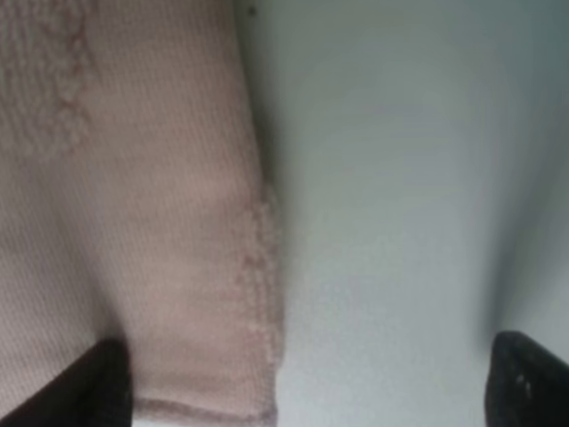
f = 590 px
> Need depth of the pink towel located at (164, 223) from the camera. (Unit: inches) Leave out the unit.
4
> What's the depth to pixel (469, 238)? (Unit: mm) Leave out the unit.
117
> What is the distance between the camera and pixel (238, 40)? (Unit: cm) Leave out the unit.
10
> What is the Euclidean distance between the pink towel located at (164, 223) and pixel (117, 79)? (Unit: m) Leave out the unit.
0.03
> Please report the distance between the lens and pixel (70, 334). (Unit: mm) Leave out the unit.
118
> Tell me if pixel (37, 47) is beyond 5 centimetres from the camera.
yes
